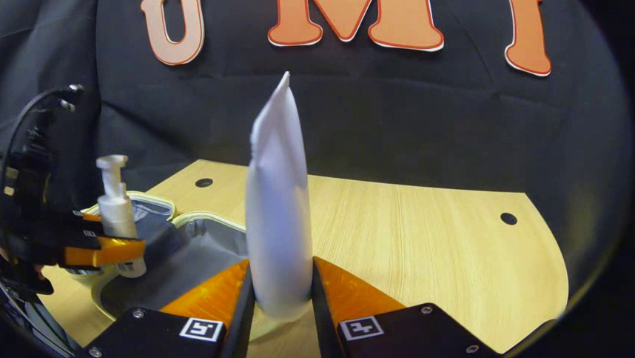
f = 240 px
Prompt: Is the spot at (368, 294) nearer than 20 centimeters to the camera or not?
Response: yes

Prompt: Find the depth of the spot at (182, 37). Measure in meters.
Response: approximately 0.434 meters

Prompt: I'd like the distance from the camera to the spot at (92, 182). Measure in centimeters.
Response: approximately 56.9 centimeters

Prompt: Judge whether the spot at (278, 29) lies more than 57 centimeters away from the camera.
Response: no

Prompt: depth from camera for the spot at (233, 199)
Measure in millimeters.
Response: approximately 566 millimeters

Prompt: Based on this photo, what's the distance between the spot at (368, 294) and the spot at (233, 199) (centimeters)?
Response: approximately 52.0 centimeters

